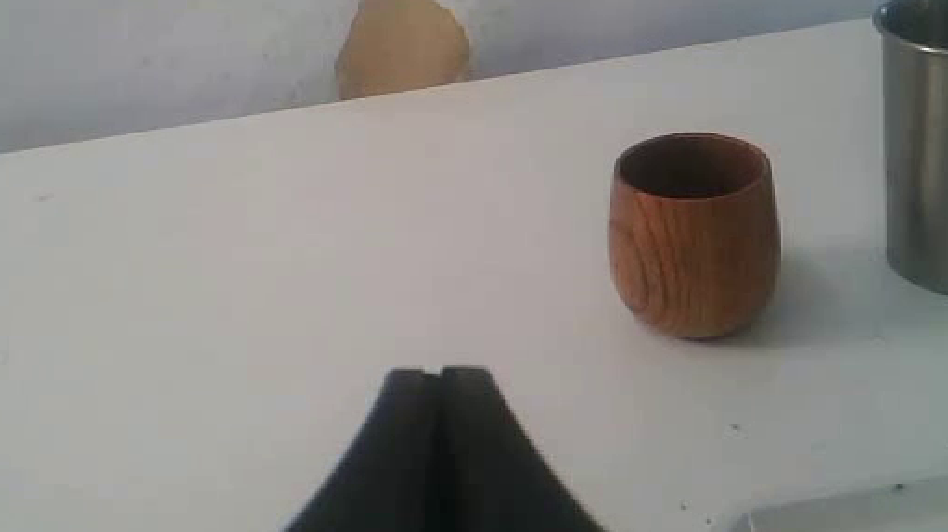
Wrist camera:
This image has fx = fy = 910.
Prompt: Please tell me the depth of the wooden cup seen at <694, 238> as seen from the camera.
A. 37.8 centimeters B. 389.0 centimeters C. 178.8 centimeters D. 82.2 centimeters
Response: A. 37.8 centimeters

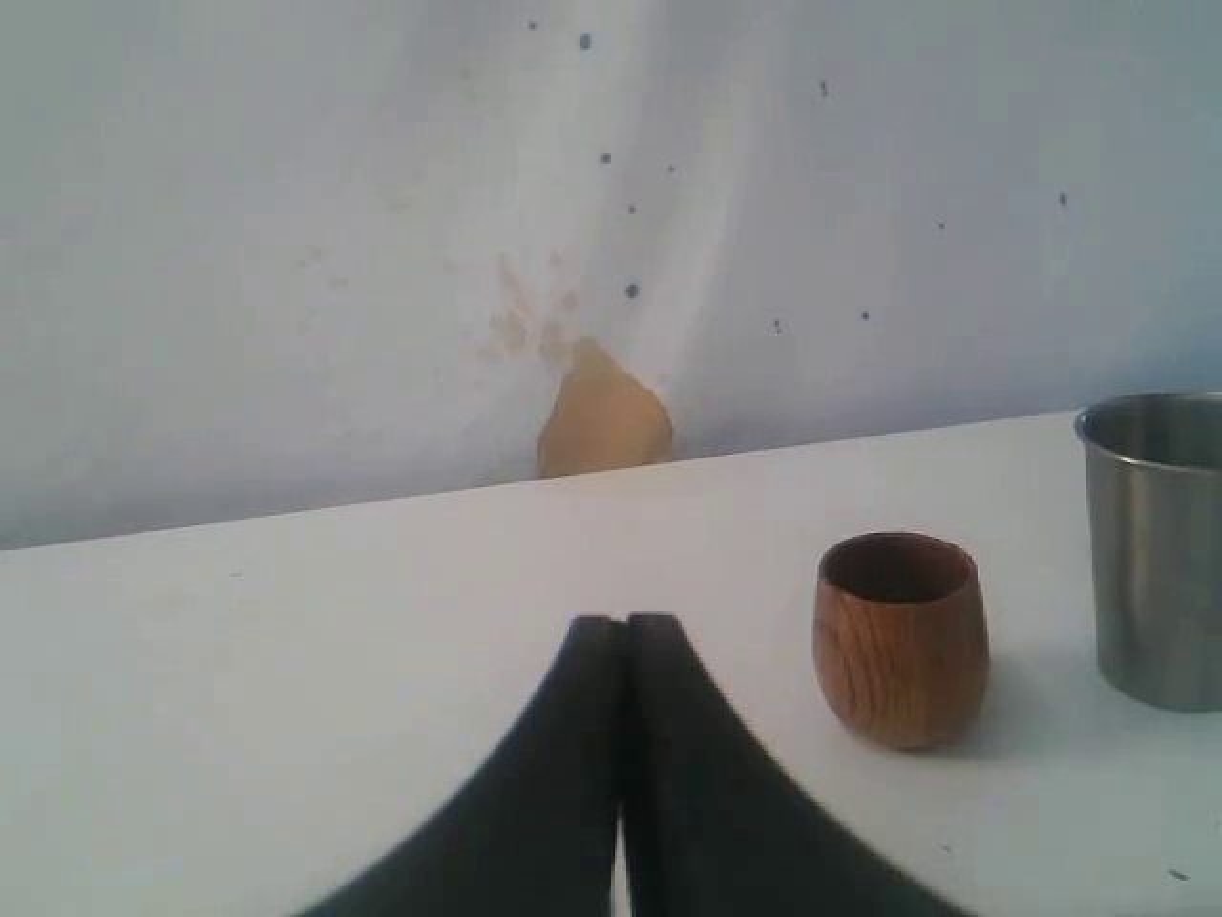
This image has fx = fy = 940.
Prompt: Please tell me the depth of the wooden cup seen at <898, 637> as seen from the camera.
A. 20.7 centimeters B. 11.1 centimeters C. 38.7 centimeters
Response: C. 38.7 centimeters

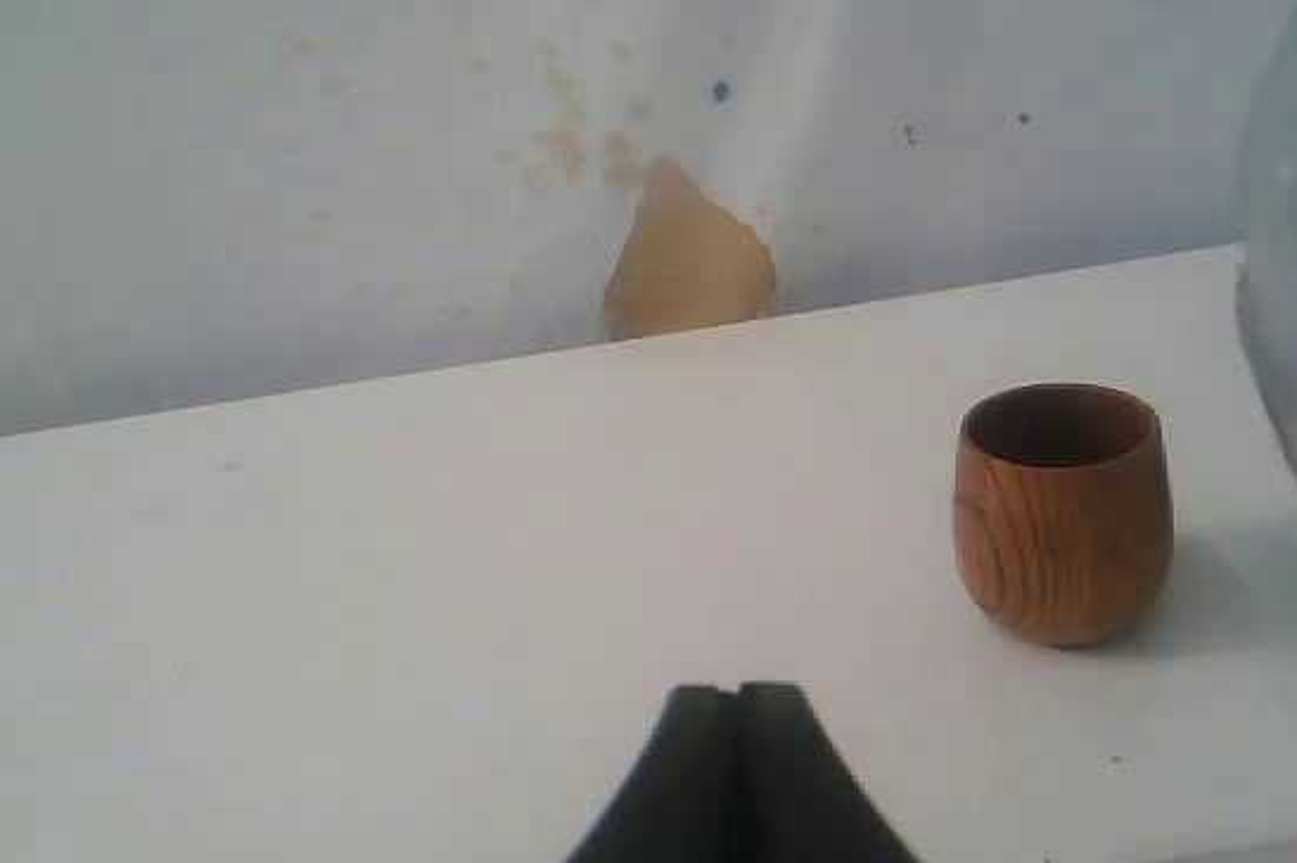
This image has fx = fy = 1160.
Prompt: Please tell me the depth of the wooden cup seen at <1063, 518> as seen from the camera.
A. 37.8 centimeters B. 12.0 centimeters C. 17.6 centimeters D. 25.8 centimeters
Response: A. 37.8 centimeters

